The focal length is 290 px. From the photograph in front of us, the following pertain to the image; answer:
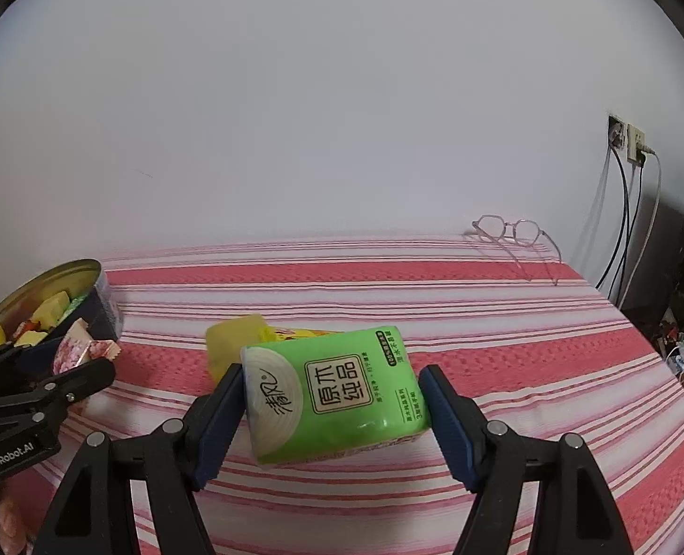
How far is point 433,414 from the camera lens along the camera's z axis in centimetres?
9.6

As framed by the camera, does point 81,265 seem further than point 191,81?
No

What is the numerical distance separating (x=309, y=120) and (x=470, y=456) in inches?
16.97

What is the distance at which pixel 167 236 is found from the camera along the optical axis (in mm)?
459

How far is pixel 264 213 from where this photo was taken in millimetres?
450

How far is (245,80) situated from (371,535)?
1.683 ft

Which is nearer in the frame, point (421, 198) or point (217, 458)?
point (217, 458)

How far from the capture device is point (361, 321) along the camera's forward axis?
0.27 metres

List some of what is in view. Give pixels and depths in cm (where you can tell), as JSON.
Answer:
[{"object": "wall socket", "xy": [632, 144]}, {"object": "green tissue pack", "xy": [335, 396], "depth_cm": 10.0}]

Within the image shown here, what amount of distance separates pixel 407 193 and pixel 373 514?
42.6 centimetres

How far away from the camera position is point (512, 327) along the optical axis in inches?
9.92

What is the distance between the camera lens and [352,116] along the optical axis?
379 mm

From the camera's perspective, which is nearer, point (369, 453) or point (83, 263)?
point (369, 453)

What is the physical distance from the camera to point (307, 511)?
4.66 inches

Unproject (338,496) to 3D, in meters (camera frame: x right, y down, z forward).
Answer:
(-0.001, 0.122, 0.127)

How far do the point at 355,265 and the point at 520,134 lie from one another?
0.38 metres

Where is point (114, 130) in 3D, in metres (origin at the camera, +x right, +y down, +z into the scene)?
(-0.402, -0.273, 0.347)

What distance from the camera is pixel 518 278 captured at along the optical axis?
339 mm
